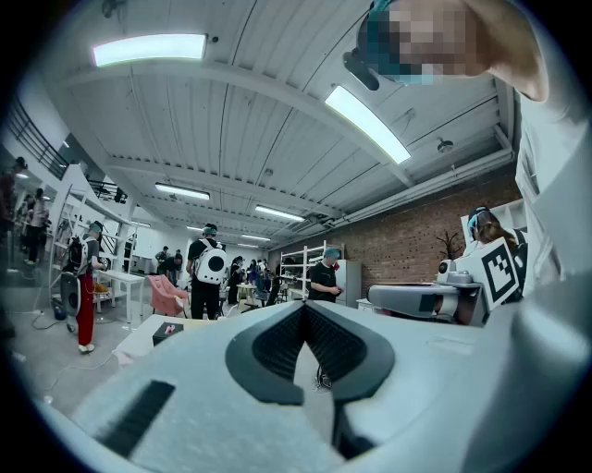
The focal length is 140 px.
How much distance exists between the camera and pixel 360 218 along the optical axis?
3192 millimetres

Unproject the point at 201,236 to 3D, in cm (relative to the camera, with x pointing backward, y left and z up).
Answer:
(-519.0, 419.8, -3.0)

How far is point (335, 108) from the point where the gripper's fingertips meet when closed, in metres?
1.46

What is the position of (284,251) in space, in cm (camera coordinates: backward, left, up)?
(-563.0, 66.2, -66.9)

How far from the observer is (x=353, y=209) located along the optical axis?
373.2 centimetres

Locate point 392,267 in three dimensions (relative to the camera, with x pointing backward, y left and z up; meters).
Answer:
(-2.485, -1.841, -0.647)

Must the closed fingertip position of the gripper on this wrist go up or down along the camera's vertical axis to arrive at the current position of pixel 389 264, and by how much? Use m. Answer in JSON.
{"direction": "down", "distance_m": 0.547}

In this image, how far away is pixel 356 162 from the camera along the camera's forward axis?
204.9 centimetres

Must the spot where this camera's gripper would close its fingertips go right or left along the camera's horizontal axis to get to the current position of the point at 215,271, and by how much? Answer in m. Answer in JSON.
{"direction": "left", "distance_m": 0.985}

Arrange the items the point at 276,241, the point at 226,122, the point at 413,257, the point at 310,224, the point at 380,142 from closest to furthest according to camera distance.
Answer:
the point at 380,142
the point at 226,122
the point at 413,257
the point at 310,224
the point at 276,241

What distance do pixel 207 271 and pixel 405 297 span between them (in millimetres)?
1755

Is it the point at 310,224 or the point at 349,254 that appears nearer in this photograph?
the point at 349,254

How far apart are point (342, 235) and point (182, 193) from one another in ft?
13.16

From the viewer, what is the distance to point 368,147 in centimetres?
144.6

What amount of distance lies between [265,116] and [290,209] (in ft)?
8.54

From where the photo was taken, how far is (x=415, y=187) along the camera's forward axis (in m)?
1.88

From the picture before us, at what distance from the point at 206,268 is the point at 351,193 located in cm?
299.4

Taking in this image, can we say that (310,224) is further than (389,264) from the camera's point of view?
Yes

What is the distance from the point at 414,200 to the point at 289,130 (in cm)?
255.1

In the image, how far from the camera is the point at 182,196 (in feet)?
10.31

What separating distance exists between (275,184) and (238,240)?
355.0cm

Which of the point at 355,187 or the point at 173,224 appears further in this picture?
the point at 173,224

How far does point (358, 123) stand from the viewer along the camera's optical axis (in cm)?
104.4

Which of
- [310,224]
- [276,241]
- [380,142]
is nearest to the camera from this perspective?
[380,142]

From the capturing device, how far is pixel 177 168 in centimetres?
202.3

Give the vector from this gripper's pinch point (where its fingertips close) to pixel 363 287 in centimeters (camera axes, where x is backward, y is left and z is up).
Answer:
(-288.0, -143.7, -116.9)

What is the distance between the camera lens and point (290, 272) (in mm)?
5056
